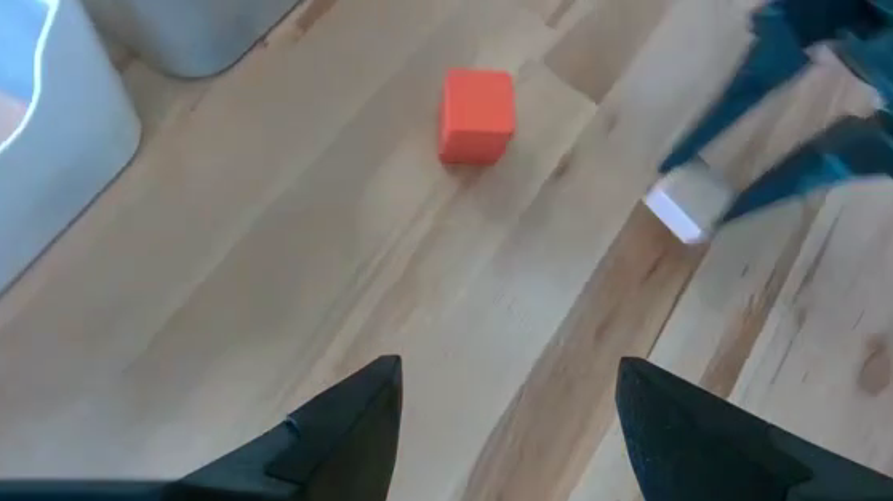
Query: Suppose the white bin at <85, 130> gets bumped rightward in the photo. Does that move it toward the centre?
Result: yes
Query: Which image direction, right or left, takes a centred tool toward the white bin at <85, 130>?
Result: left
